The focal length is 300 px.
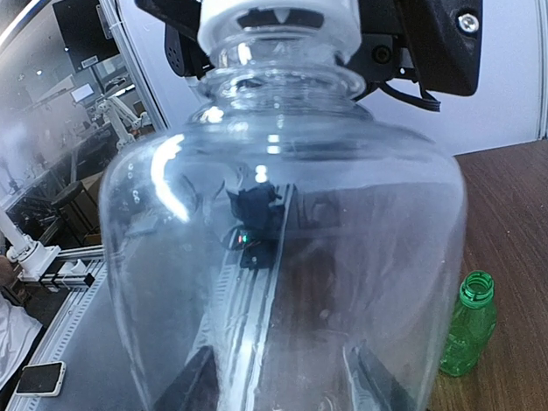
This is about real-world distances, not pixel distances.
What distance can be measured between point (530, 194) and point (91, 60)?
1.11 metres

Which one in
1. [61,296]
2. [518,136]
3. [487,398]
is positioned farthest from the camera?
[61,296]

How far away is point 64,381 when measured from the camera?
1.361 feet

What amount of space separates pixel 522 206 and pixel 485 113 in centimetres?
29.0

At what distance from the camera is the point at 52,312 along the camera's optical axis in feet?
2.00

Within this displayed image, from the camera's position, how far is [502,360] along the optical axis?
25.0 centimetres

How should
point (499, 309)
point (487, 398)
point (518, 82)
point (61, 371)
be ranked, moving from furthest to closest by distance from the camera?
point (518, 82)
point (61, 371)
point (499, 309)
point (487, 398)

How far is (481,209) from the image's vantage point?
0.46 metres

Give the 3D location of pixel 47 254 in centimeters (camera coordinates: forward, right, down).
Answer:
(77.0, -74.2, 16.1)

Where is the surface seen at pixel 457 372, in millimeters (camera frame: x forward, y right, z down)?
(257, 208, 193)

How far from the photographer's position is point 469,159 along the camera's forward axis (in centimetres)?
57.9

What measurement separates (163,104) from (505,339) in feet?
2.74

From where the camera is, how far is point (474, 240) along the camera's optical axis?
0.41 m

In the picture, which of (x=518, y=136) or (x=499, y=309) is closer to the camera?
(x=499, y=309)

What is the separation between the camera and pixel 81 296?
62.6 cm

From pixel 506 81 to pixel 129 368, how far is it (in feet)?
3.31

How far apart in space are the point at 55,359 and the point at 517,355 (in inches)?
32.29

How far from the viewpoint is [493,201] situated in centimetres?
45.5

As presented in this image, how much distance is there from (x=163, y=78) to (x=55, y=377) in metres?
0.72

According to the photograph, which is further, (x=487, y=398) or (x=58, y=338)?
(x=58, y=338)

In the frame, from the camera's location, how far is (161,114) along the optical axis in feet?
2.34

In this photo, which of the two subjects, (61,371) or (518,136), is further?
(518,136)

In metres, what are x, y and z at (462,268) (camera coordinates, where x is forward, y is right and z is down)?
(0.379, 0.284, 0.097)
